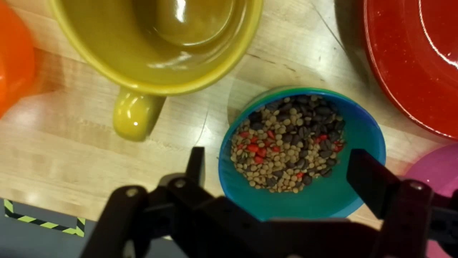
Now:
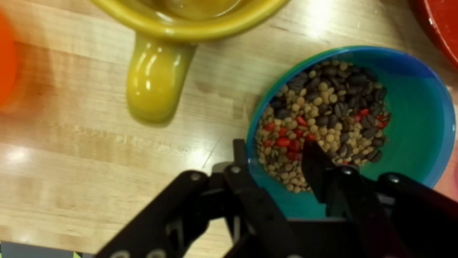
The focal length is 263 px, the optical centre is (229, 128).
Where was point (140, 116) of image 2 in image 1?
[122, 135]
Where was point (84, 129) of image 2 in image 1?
[88, 122]
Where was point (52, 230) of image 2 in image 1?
[58, 198]
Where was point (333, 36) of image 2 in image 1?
[299, 66]
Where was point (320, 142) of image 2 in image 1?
[283, 153]
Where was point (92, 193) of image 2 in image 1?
[92, 173]
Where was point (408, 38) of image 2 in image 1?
[363, 74]
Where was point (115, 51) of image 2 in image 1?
hidden
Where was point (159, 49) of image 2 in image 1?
[137, 97]
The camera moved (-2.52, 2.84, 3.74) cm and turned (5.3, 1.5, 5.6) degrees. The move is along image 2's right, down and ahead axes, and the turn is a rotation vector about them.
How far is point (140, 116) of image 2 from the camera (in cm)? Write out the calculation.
Same point in image 1: (122, 135)
Lens distortion: small
Without the rotation = (122, 135) rotated by (-5.3, -1.5, -5.6) degrees = (115, 171)
Parallax in y = 171 − 116 = 55 px
Pixels from centre = 171 − 128 = 43 px
Depth = (focal length × move down − pixels from centre × move ahead) / parallax = (263 × 2.84 − 43 × 3.74) / 55 = (746.92 − 160.82) / 55 = 586.1 / 55 = 10.7 cm
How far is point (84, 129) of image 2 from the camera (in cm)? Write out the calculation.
Same point in image 1: (88, 122)
Lens distortion: small
Without the rotation = (88, 122) rotated by (-5.3, -1.5, -5.6) degrees = (80, 161)
Parallax in y = 161 − 129 = 32 px
Pixels from centre = 161 − 128 = 33 px
Depth = (focal length × move down − pixels from centre × move ahead) / parallax = (263 × 2.84 − 33 × 3.74) / 32 = (746.92 − 123.42) / 32 = 623.5 / 32 = 19.5 cm
